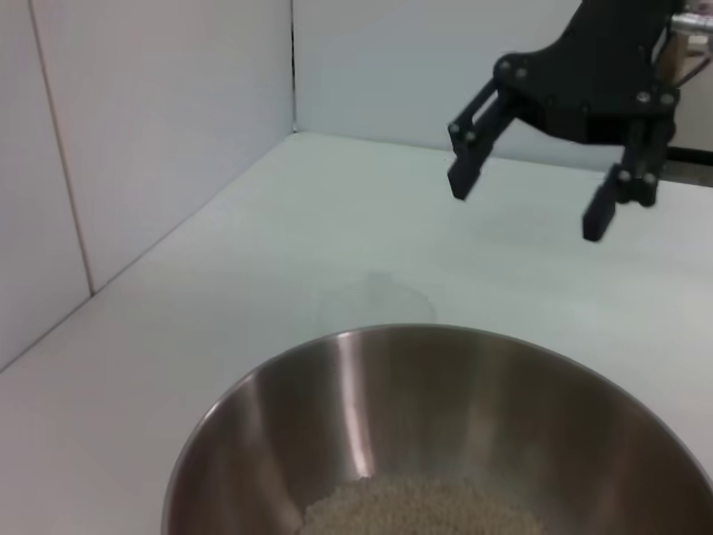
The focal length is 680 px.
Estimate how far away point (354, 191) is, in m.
0.708
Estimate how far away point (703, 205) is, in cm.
68.3
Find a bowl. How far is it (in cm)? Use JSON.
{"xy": [446, 390], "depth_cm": 38.2}
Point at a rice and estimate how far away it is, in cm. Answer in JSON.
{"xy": [423, 517], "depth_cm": 36.4}
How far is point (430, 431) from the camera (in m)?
0.385
